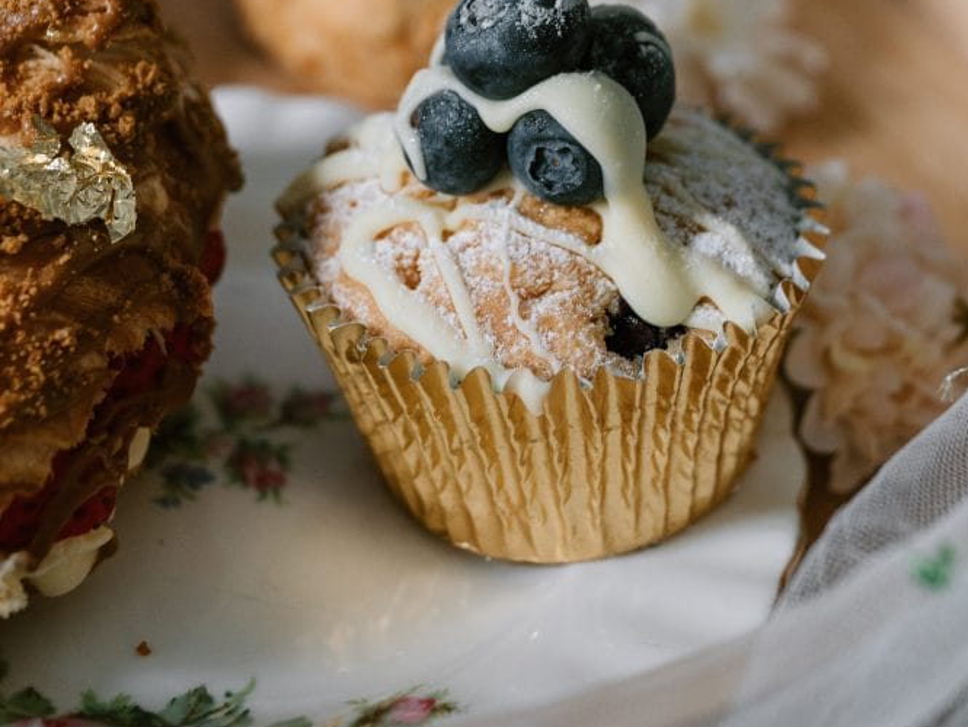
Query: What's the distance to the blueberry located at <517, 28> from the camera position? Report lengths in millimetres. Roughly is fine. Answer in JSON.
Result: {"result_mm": 336}
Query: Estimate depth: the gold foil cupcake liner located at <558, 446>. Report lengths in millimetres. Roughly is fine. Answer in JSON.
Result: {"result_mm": 346}
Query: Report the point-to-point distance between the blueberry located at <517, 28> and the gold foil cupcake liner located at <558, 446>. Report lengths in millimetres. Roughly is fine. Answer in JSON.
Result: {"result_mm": 54}
